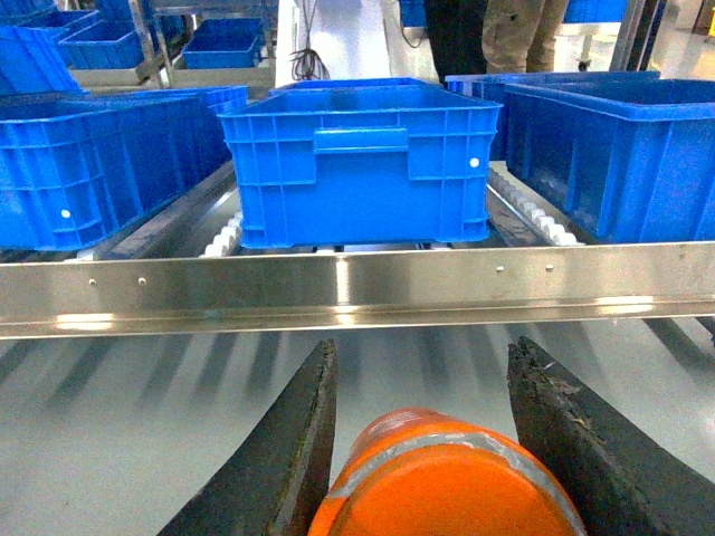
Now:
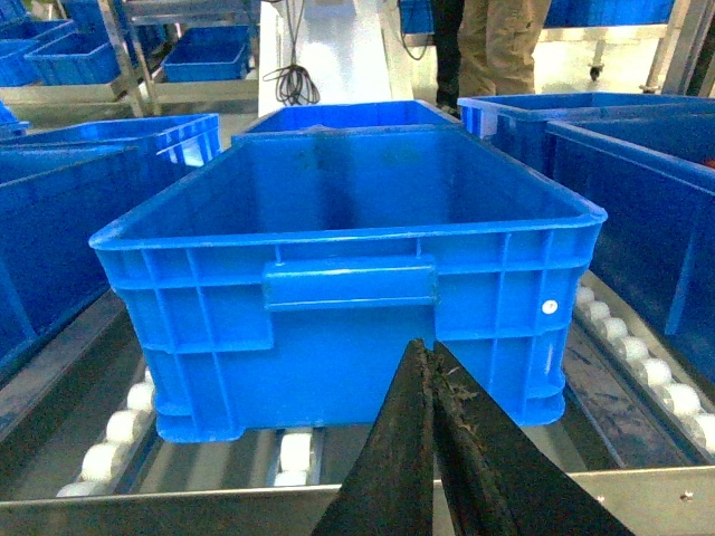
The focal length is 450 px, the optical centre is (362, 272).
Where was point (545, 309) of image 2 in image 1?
[471, 164]
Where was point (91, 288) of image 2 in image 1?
[172, 192]
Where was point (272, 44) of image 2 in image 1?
[288, 31]
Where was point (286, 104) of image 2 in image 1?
[301, 81]
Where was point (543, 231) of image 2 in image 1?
[466, 111]
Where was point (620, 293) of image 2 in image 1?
[546, 197]
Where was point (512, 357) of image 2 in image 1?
[453, 194]
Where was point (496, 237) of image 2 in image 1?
[441, 115]
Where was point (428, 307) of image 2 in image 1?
[404, 156]
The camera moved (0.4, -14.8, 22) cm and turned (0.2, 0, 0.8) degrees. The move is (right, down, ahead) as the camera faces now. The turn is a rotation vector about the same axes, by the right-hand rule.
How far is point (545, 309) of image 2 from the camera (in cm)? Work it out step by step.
In image 1: (471, 164)
Lens distortion: small
Corrected for the turn = (471, 164) rotated by (-0.2, 0, -0.8) degrees = (469, 164)
Parallax in y = 164 − 309 = -145 px
Pixels from centre = 164 − 272 = -108 px
Depth = (focal length × move down − pixels from centre × move ahead) ÷ parallax = (450 × (-14.8) − (-108) × 22) ÷ (-145) = (-6660 − (-2376)) ÷ (-145) = -4284 ÷ (-145) = 29.5 cm
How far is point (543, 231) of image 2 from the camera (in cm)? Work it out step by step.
In image 1: (466, 111)
Lens distortion: small
Corrected for the turn = (466, 111) rotated by (-0.2, 0, -0.8) degrees = (464, 111)
Parallax in y = 111 − 231 = -120 px
Pixels from centre = 111 − 272 = -161 px
Depth = (focal length × move down − pixels from centre × move ahead) ÷ parallax = (450 × (-14.8) − (-161) × 22) ÷ (-120) = (-6660 − (-3542)) ÷ (-120) = -3118 ÷ (-120) = 26.0 cm
